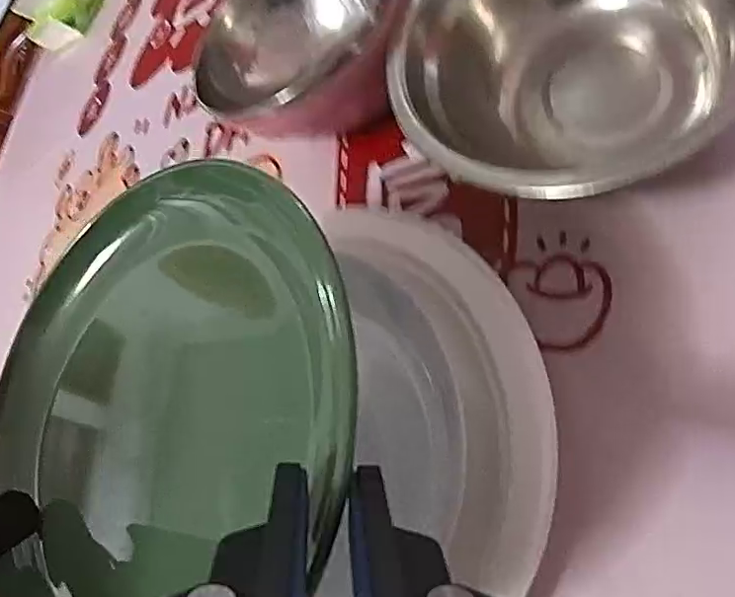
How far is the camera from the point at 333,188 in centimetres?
30.2

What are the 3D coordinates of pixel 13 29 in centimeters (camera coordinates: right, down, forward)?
(-103.4, -82.2, 144.2)

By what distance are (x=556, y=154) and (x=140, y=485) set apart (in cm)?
19.7

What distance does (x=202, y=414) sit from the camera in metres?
0.16

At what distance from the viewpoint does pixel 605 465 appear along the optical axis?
185 millimetres

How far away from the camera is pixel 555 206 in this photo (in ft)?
0.74

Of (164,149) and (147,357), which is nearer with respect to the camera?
(147,357)

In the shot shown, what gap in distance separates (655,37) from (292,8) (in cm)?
18.1

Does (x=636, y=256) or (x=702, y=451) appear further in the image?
(x=636, y=256)

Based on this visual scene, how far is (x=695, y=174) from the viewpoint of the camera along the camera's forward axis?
195 mm

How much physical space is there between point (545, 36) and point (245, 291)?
0.602ft

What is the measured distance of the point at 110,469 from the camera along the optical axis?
17.8cm

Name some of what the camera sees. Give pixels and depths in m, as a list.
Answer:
- large plain stainless steel bowl [580, 41]: 0.239 m
- pink outer shell [303, 37]: 0.296 m

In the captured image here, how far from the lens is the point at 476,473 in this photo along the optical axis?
0.657ft

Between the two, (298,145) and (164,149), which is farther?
(164,149)

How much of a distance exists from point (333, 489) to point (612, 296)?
13.6cm

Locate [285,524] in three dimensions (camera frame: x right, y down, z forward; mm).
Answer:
(-13, 38, 95)

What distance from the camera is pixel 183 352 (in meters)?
0.17
